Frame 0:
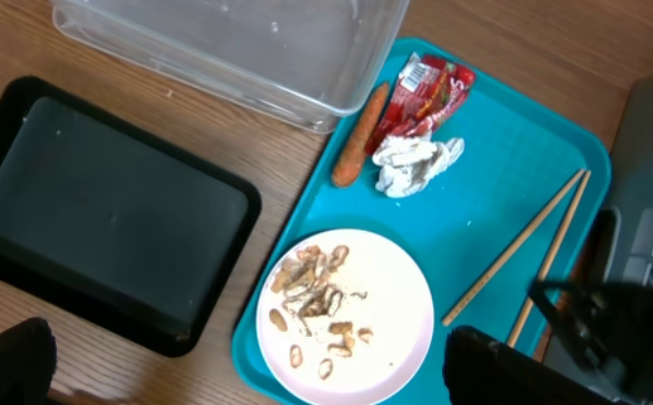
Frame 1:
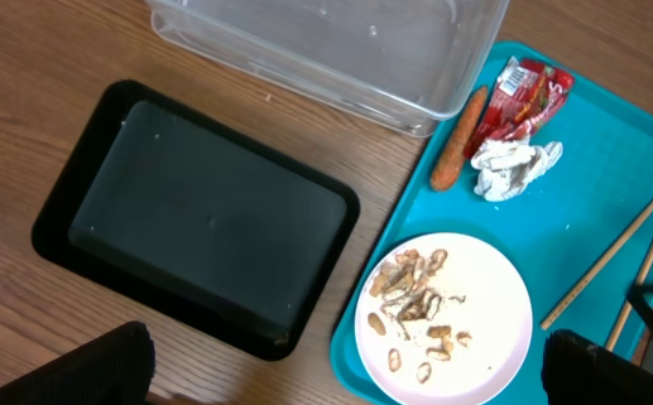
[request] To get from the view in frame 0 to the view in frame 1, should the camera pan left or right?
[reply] left
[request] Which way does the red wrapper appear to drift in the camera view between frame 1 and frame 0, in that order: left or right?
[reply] left
